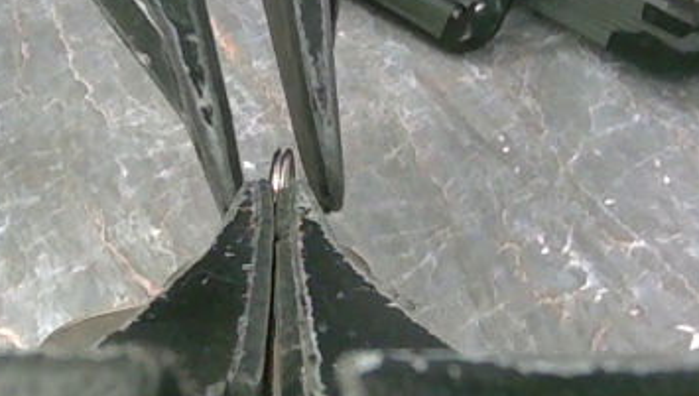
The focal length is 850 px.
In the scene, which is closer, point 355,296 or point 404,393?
point 404,393

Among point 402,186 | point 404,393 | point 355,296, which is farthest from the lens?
point 402,186

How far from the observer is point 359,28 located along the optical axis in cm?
49.4

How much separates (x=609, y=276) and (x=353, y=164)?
0.132m

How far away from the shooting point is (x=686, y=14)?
415mm

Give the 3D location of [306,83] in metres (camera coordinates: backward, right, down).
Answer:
(-0.159, -0.008, -0.022)

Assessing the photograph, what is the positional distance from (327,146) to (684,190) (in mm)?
308

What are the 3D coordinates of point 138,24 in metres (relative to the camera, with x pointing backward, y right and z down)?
(-0.187, -0.048, -0.039)

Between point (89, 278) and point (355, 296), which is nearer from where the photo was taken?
point (355, 296)

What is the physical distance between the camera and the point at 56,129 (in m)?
0.456

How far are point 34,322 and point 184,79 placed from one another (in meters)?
0.273

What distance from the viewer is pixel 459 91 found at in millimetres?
464

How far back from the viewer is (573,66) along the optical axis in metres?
0.472

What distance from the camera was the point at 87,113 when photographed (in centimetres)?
46.3

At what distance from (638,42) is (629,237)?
104 mm

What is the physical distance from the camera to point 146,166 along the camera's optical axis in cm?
44.0

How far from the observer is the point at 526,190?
425 millimetres

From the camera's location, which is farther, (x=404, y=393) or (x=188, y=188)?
(x=188, y=188)

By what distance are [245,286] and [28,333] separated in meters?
0.323

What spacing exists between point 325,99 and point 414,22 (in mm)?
333

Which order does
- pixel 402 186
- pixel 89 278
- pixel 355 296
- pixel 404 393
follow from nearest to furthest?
pixel 404 393 → pixel 355 296 → pixel 89 278 → pixel 402 186

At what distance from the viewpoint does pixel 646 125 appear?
1.467 ft

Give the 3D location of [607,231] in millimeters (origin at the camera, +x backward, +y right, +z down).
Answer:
(-411, 119, 14)
